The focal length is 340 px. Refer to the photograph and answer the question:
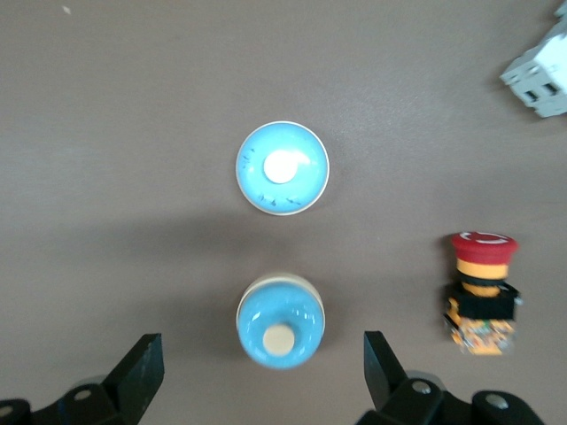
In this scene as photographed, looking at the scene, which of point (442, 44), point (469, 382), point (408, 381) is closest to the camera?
point (408, 381)

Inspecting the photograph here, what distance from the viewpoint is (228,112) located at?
0.24m

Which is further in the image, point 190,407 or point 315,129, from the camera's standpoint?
point 190,407

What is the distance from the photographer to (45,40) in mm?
243

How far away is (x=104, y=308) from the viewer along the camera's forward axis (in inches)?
10.25

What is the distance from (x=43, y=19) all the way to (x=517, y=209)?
36.2cm

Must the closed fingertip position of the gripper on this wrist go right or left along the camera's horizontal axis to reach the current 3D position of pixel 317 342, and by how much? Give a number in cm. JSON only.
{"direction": "right", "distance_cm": 3.2}

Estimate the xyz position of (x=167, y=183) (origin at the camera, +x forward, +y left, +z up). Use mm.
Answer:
(249, 86, 22)

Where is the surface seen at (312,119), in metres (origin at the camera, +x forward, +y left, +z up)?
(0.241, -0.019, 0.066)

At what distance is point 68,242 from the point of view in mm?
256

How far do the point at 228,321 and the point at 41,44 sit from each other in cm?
24.2

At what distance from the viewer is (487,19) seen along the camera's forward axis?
0.23 metres

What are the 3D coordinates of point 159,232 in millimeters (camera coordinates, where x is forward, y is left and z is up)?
(253, 94, -14)

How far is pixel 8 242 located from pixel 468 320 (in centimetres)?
33.5

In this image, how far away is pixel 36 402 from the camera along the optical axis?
27.0 cm

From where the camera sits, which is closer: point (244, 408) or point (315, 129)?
point (315, 129)

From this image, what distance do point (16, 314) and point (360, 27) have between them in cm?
33.4

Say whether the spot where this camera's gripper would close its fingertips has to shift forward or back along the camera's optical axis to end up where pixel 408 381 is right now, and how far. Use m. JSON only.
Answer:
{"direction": "back", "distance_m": 0.055}

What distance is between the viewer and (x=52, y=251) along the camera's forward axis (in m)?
0.26

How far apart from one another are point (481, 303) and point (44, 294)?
31.5cm

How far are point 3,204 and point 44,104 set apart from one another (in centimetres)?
8.1

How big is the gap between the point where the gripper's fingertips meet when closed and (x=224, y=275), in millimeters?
98

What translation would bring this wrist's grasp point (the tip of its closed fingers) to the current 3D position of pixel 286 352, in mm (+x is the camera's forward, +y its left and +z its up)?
(53, -11, -28)

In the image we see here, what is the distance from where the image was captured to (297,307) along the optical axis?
22.4 cm

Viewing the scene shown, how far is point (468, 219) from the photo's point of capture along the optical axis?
9.56 inches

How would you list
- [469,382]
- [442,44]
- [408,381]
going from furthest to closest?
[469,382], [442,44], [408,381]

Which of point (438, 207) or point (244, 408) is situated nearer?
point (438, 207)
